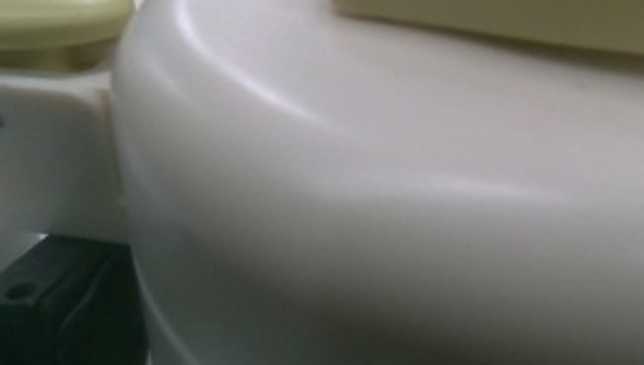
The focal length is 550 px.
A straight line from the point at 172,310 to the yellow knob at 21,3 would be 4 cm long.
The distance from the camera to the yellow knob at 21,3 comes out to 7 cm.
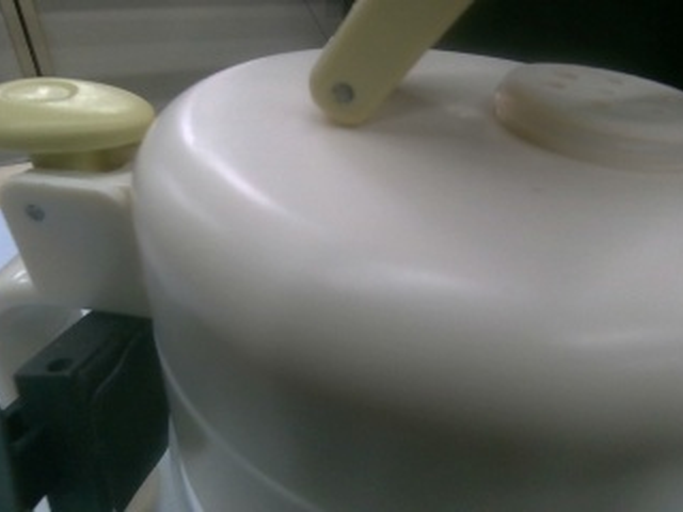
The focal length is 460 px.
A straight line from the pale yellow knob at 58,118 to the point at 310,33 would be 161 cm long.
The distance from the camera to the pale yellow knob at 58,118 comes out to 7 cm.
